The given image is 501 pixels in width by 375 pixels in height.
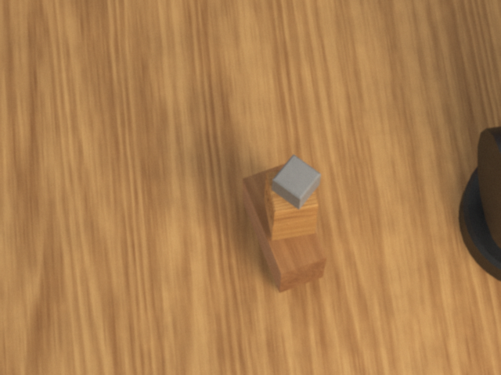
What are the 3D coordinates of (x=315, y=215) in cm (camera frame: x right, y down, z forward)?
(5.4, 2.3, 111.1)

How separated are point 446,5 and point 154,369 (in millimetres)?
453

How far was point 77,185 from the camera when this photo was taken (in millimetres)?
1236

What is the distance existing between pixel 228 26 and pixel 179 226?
20.8cm

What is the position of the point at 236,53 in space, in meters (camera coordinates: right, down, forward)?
(-0.013, -0.128, 1.283)

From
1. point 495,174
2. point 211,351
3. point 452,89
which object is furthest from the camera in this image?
point 452,89

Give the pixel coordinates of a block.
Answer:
(296, 181)

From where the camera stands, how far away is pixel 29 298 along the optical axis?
3.936 feet

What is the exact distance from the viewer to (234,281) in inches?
47.47

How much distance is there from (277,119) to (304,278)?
0.536ft

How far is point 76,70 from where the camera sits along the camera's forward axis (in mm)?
1276

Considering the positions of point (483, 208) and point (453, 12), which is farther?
point (453, 12)

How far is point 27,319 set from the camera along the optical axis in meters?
1.193

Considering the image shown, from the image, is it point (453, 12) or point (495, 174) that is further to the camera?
point (453, 12)

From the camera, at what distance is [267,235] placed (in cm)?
115.7

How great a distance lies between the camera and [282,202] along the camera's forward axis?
1.089m

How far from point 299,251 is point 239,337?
0.328 ft

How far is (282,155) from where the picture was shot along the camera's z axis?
4.092 ft
